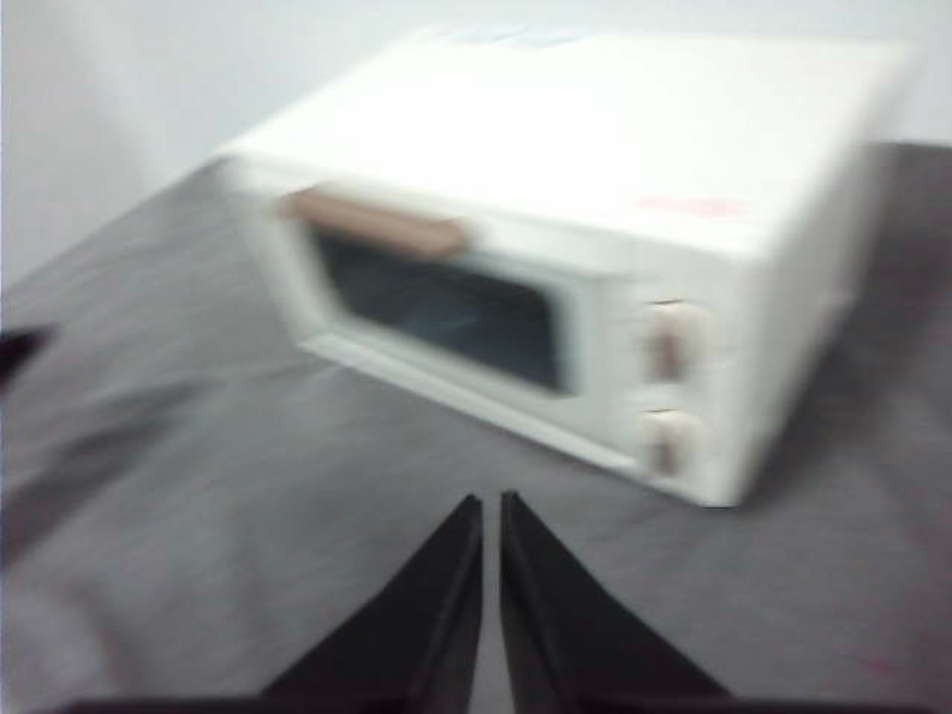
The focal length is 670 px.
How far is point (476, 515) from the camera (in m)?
0.115
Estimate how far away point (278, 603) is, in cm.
41.8
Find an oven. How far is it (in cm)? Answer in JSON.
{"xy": [580, 252], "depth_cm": 31.2}
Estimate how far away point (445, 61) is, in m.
0.481
